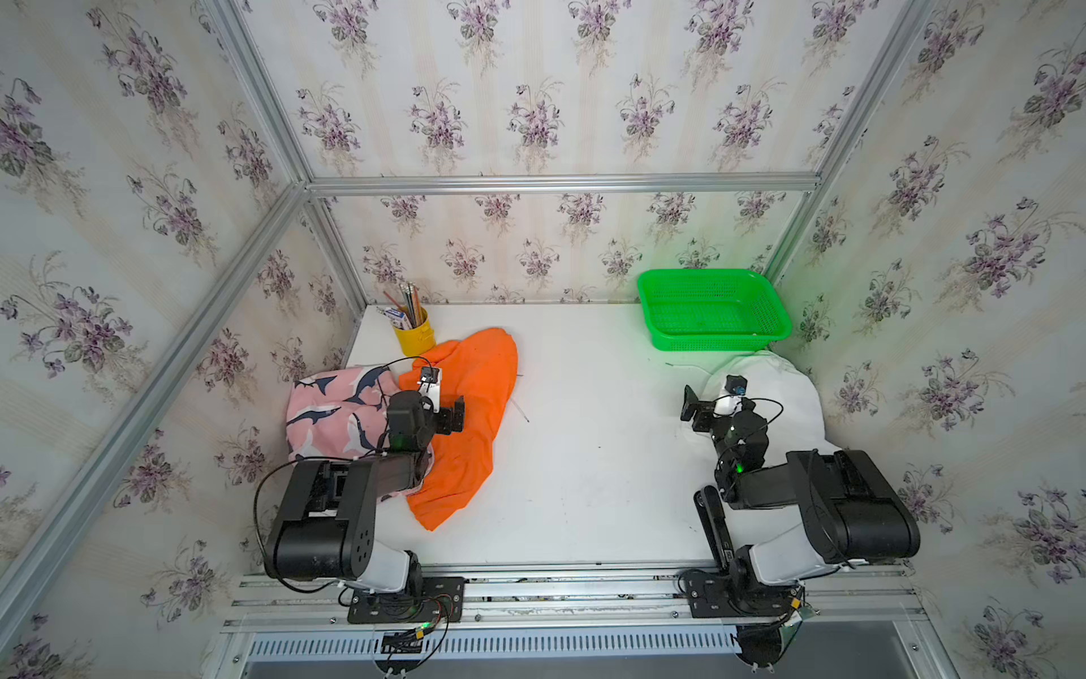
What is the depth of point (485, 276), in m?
1.202
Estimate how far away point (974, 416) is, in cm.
66.7
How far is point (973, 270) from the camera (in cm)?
66.9
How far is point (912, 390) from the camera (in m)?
0.775
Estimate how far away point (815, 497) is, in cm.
47.9
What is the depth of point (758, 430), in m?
0.705
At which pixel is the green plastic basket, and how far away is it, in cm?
(686, 310), 122.7 cm
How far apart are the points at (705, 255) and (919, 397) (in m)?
0.584
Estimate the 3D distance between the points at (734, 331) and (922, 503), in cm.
55.3
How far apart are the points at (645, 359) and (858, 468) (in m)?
0.626
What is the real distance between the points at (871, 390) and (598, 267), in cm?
69.6
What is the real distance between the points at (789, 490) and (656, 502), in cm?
34.5
